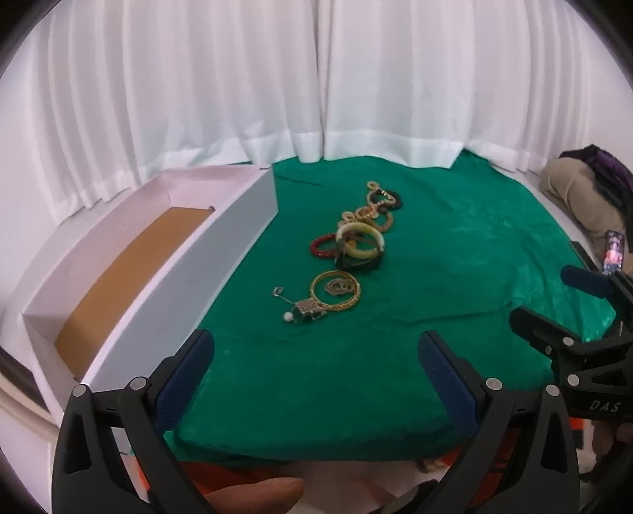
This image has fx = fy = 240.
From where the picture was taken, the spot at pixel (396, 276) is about 13.2 inches away.
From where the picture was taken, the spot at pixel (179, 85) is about 19.8 inches away.
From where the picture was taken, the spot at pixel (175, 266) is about 9.2 inches away.
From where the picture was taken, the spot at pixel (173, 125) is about 23.4 inches away.
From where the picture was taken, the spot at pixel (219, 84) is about 20.9 inches away.
